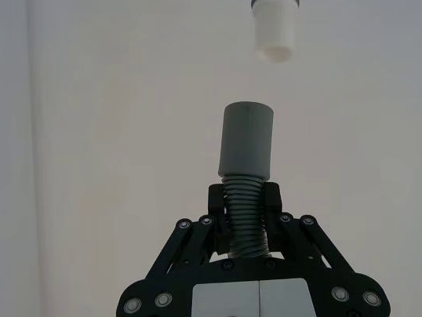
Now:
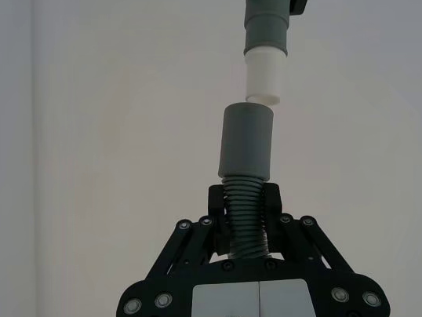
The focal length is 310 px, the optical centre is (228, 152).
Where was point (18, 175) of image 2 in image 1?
[18, 159]
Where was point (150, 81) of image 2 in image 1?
[151, 59]
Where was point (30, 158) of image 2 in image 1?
[29, 142]
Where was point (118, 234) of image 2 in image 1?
[122, 218]
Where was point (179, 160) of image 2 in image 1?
[183, 141]
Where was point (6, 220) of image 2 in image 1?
[7, 205]
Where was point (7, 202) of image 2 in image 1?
[7, 187]
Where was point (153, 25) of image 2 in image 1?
[152, 0]
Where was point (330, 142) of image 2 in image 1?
[340, 118]
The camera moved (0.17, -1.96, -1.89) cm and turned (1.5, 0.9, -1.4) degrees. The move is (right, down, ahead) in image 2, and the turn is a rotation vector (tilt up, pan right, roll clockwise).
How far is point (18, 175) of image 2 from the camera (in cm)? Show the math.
In image 1: (18, 159)
Lens distortion: small
Corrected for the turn = (18, 159) rotated by (-1.5, -0.9, 1.4) degrees = (10, 162)
Shift in y = 162 - 175 = -13 px
Pixels from centre = 162 - 152 = 10 px
Depth = (focal length * move down - pixels from centre * move ahead) / shift = (310 * (-1.96) - 10 * (-1.89)) / (-13) = (-607.6 - (-18.9)) / (-13) = -588.7 / (-13) = 45.3 cm
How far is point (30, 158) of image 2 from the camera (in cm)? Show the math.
In image 1: (29, 142)
Lens distortion: small
Corrected for the turn = (29, 142) rotated by (-1.5, -0.9, 1.4) degrees = (22, 145)
Shift in y = 145 - 158 = -13 px
Pixels from centre = 145 - 152 = -7 px
Depth = (focal length * move down - pixels from centre * move ahead) / shift = (310 * (-1.96) - (-7) * (-1.89)) / (-13) = (-607.6 - 13.23) / (-13) = -620.83 / (-13) = 47.8 cm
